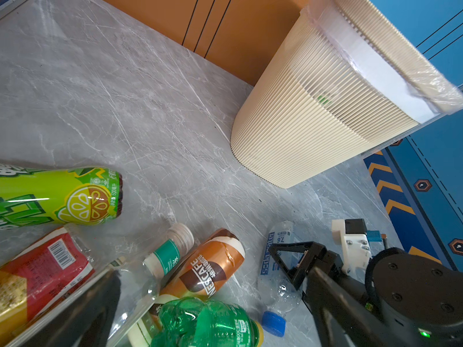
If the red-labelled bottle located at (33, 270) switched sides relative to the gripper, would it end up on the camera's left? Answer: no
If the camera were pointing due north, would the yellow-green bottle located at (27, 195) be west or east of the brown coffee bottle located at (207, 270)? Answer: west
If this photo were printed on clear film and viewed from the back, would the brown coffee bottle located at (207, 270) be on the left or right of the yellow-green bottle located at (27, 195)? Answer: left
